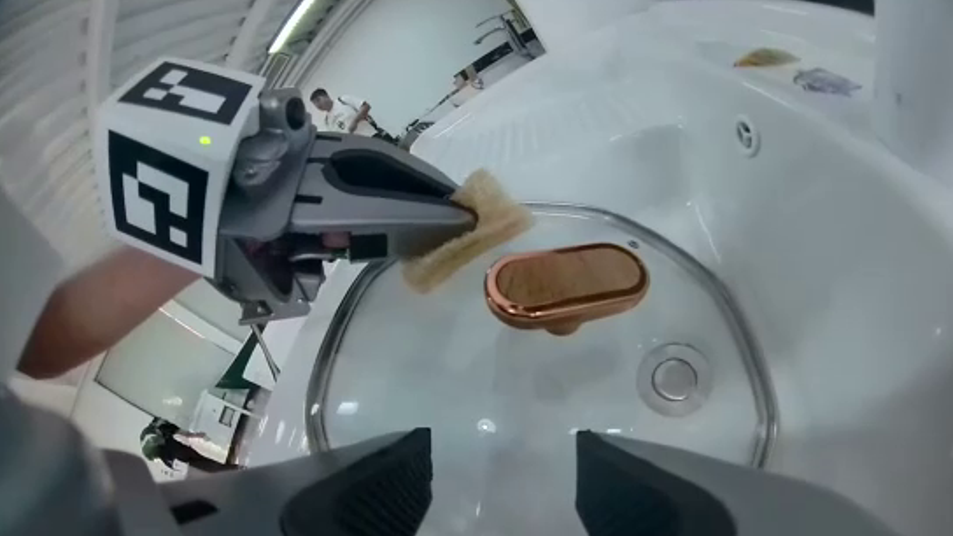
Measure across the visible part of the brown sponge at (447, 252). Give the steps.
Actual size: about 8.2 cm
Endpoints: (412, 288), (507, 194)
Size in the image = sqrt((507 - 412)^2 + (288 - 194)^2) = 134 px
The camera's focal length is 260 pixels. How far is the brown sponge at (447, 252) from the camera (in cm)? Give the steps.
Distance = focal length * actual size / size in the image = 260 * 8.2 / 134 = 15.9 cm
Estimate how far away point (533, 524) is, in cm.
17.4
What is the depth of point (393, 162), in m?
0.150
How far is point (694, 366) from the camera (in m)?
0.191
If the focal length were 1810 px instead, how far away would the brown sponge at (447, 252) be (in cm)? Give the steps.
Distance = focal length * actual size / size in the image = 1810 * 8.2 / 134 = 110.8 cm
